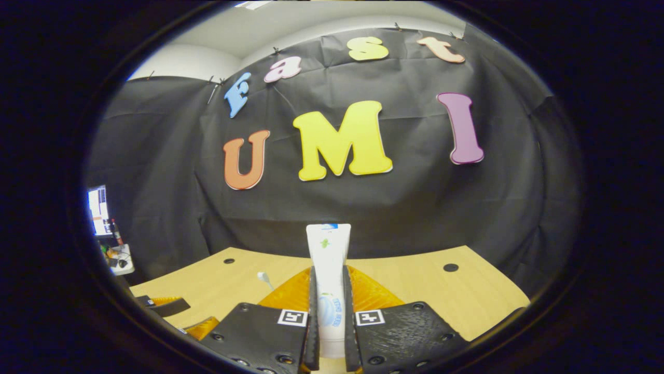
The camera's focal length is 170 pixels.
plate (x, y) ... no plate visible
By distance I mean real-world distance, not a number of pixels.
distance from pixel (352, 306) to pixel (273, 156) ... 0.740 m
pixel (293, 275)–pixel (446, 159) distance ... 0.692 m
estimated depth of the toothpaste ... 0.129 m
